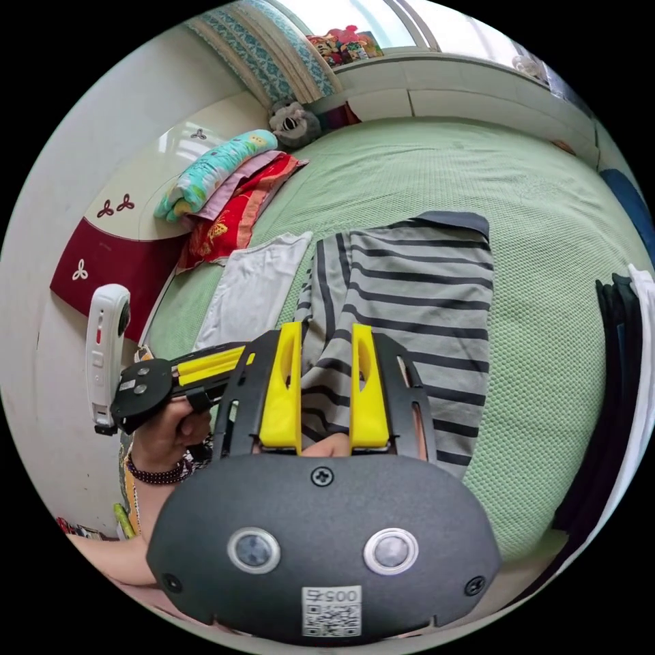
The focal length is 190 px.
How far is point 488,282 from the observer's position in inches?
7.55

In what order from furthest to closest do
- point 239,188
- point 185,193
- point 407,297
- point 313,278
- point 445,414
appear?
1. point 239,188
2. point 185,193
3. point 313,278
4. point 407,297
5. point 445,414

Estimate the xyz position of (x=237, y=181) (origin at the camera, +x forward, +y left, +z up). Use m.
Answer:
(0.532, 0.342, 0.563)

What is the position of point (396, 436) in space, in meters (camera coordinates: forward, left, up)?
(0.061, -0.025, -0.037)

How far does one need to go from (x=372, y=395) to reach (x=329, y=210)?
19.29 inches

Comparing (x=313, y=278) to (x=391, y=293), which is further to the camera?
(x=313, y=278)

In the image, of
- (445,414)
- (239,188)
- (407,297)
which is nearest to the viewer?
(445,414)

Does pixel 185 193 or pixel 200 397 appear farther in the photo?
pixel 185 193

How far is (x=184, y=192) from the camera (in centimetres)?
41.2

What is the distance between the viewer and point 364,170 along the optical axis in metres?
0.466

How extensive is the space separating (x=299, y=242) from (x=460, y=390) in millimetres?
395

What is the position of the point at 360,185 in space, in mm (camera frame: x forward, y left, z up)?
(431, -88, 404)

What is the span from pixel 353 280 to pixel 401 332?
0.335 feet

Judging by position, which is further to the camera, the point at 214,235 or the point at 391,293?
the point at 214,235

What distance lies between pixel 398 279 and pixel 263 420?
0.242 meters

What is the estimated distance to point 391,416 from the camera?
67mm

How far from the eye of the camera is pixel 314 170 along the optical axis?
1.987 feet

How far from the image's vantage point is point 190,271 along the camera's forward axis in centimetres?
68.4

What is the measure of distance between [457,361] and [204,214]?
81.7cm

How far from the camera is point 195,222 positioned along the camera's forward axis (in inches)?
25.80

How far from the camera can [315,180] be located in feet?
1.814

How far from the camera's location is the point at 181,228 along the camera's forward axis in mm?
633

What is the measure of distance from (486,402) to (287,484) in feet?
0.836
